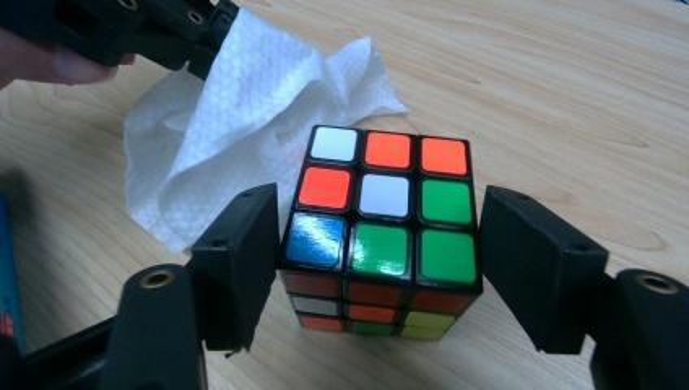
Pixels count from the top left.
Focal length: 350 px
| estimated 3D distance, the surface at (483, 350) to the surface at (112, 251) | 16.3cm. |
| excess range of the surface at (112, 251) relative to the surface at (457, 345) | 2.3cm. |
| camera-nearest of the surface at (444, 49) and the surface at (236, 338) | The surface at (236, 338). |
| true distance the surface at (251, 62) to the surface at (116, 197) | 11.0cm. |
